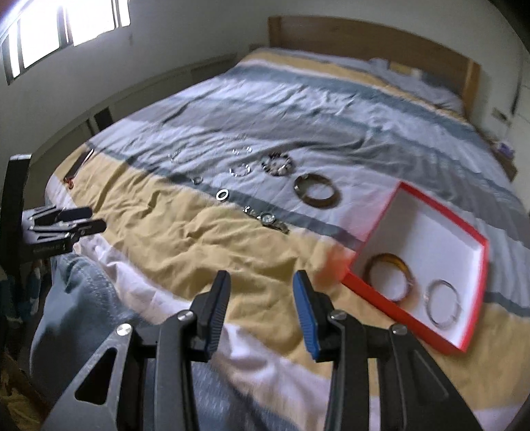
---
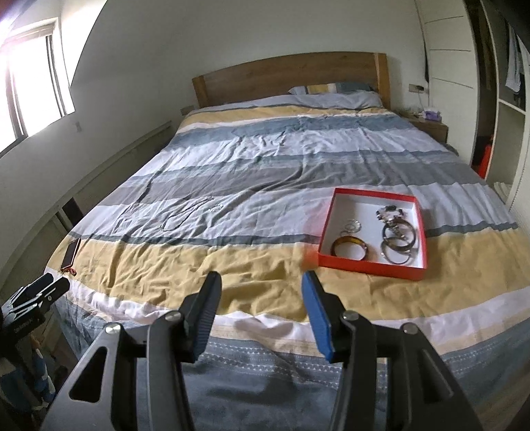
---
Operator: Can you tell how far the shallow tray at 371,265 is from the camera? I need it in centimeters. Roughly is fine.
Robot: 32 centimeters
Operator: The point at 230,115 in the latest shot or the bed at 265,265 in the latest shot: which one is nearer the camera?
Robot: the bed at 265,265 in the latest shot
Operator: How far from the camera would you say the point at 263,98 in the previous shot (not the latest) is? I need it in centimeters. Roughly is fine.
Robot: 70 centimeters
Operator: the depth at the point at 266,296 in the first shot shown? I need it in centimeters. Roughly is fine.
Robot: 23 centimeters
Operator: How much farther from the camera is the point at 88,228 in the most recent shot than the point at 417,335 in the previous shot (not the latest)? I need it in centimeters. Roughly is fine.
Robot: 47 centimeters
